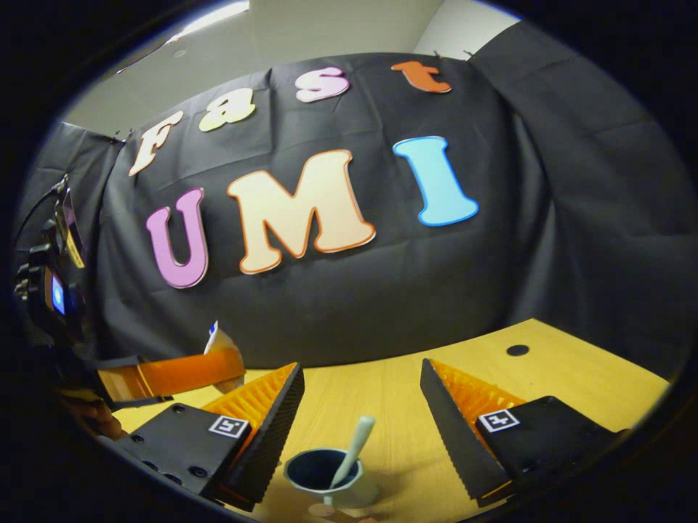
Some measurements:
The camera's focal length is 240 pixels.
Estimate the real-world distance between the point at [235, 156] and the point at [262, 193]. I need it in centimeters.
approximately 19.8 cm
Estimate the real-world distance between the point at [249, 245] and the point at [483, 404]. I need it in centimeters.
approximately 62.7 cm
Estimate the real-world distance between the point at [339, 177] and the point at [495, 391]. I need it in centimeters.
approximately 59.6 cm
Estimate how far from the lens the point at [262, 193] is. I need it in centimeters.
approximately 59.4 cm
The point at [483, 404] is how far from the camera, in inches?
approximately 3.0 in
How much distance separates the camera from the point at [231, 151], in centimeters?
approximately 59.6 cm
